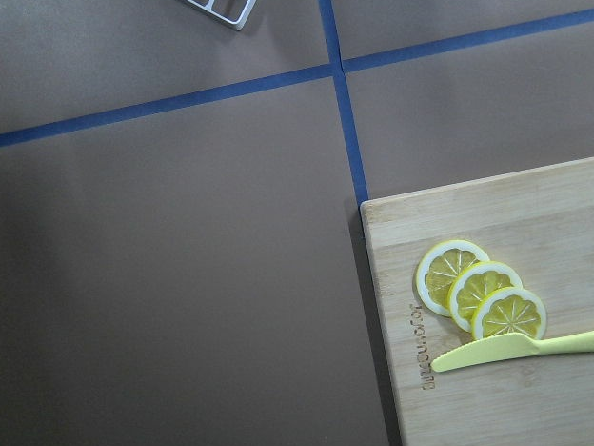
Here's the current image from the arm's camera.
[request] Is the camera more than 16 centimetres away from point (x=74, y=161)? Reply YES or NO.
[reply] YES
[request] How far off is the yellow knife near (x=516, y=350) from whoever took this picture? Give it in cm. Roughly is fine. Just the number.
[reply] 33
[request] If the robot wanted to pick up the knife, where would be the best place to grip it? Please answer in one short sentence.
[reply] Grip it by the narrow handle on the right, not by the wide blade.
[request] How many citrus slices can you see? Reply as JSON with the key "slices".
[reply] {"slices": 3}
[request] If I'm looking through this camera, how far away is point (x=537, y=292)? Give it in cm. Roughly is fine. Just the number.
[reply] 34
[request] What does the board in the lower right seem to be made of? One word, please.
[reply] Wood
